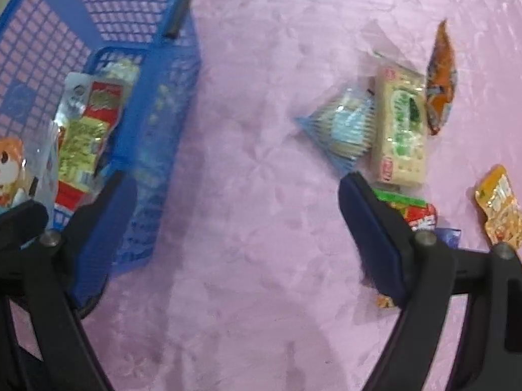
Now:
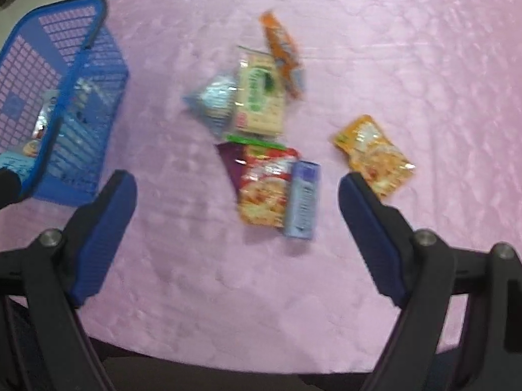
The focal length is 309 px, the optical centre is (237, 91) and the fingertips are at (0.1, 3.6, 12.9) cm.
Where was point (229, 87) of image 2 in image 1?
[362, 114]
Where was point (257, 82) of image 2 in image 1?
[402, 112]
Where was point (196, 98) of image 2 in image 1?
[314, 123]
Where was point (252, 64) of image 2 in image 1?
[395, 83]
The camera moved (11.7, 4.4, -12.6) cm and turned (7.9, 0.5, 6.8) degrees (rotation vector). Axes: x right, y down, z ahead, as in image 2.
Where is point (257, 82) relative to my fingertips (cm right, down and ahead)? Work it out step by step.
Match in image 1: (402, 112)
Lens distortion: too large to triangulate
Estimated depth ≈ 35.9 cm
Right of the camera = (x − centre x) × depth / focal length = (257 − 237) × 35.9 / 309 = 2.3 cm
Down from the camera = (y − centre y) × depth / focal length = (82 − 91) × 35.9 / 309 = -1.0 cm
Offset = (right, down, depth) − fingertips = (2.3, -1.0, 35.9) − (0.1, 3.6, 12.9) = (2.2, -4.6, 23.0) cm
Would the fingertips close on that exact spot? no
